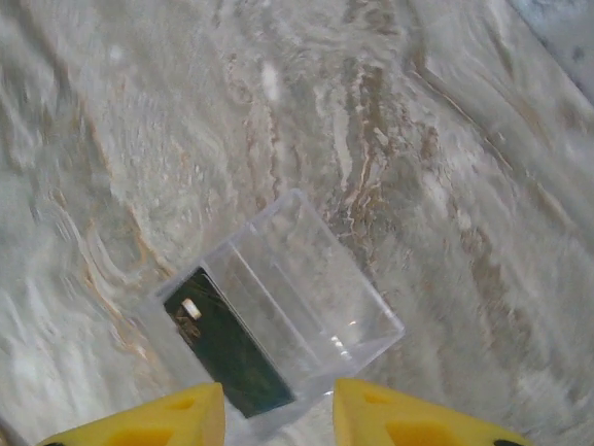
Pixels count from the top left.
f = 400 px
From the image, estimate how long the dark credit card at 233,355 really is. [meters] 0.087
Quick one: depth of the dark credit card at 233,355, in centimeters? 22.5
